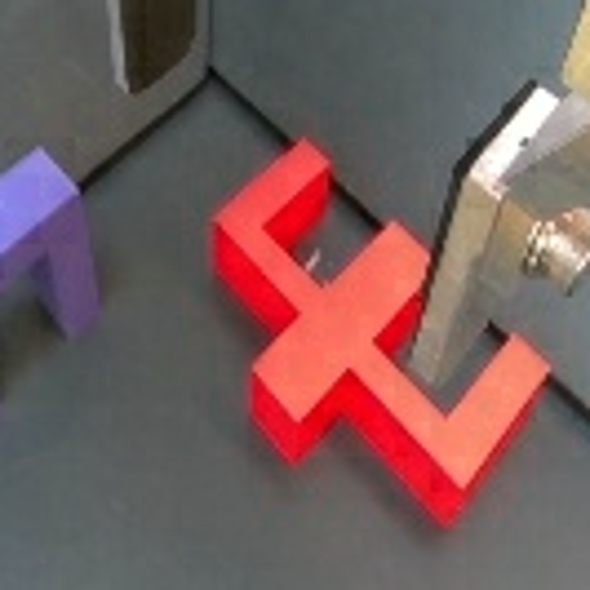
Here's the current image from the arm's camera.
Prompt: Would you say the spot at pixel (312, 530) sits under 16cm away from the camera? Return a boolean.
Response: False

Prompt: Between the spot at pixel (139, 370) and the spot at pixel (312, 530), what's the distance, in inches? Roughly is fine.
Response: 4in

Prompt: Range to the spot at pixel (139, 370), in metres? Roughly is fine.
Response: 0.34m

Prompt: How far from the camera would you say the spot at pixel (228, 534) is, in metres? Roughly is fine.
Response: 0.30m

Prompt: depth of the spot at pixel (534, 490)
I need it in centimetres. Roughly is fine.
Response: 33cm

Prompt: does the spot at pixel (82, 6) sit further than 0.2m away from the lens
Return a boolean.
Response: True

